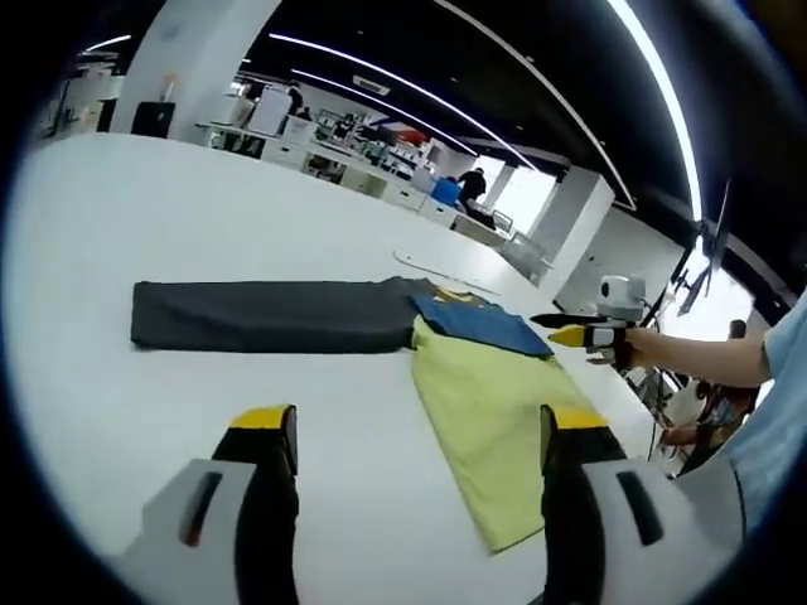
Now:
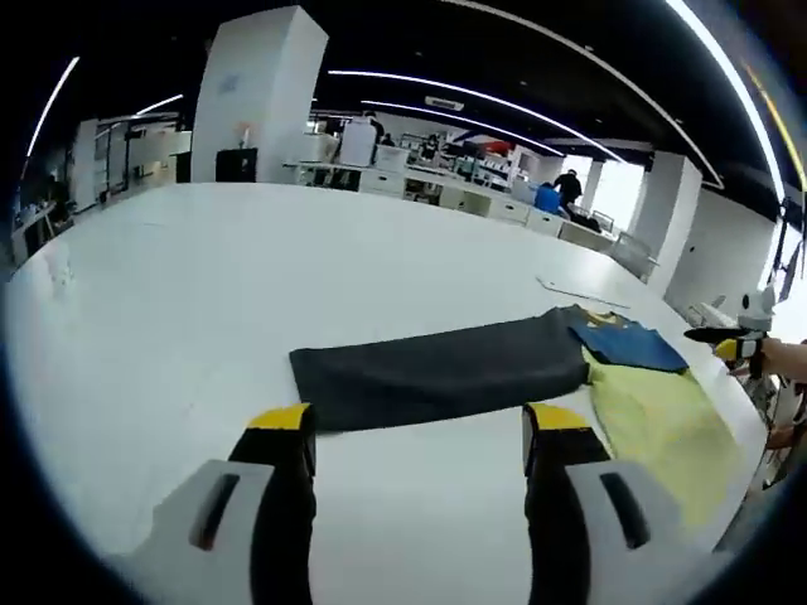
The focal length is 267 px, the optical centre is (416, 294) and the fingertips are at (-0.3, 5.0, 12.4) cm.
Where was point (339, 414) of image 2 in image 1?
[157, 336]
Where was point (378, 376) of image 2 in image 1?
[200, 310]
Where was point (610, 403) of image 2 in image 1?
[432, 370]
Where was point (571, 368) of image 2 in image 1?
[394, 330]
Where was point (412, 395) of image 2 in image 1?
[225, 329]
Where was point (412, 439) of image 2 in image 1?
[211, 367]
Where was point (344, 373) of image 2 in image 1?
[172, 304]
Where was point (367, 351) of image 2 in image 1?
[199, 288]
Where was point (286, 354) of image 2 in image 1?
[132, 286]
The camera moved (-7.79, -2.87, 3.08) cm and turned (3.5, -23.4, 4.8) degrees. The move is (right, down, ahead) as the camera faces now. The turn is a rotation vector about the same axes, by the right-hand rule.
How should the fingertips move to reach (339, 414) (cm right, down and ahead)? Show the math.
Match in image 1: (157, 336)
Lens distortion: too large to triangulate
Depth ≈ 17.9 cm
Right of the camera ≈ -5.7 cm
Down from the camera ≈ 9.0 cm
From the fingertips = (right, down, depth) - fingertips = (-5.7, 9.0, 17.9) - (-0.3, 5.0, 12.4) = (-5.4, 4.0, 5.5) cm
Would closing now pinch that exact spot? no
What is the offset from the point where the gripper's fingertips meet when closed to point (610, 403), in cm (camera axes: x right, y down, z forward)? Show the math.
Match in image 1: (432, 370)
Lens distortion: too large to triangulate
Depth ≈ 22.2 cm
Right of the camera ≈ 22.1 cm
Down from the camera ≈ 12.4 cm
From the fingertips = (right, down, depth) - fingertips = (22.1, 12.4, 22.2) - (-0.3, 5.0, 12.4) = (22.4, 7.4, 9.8) cm
Would closing now pinch that exact spot? no
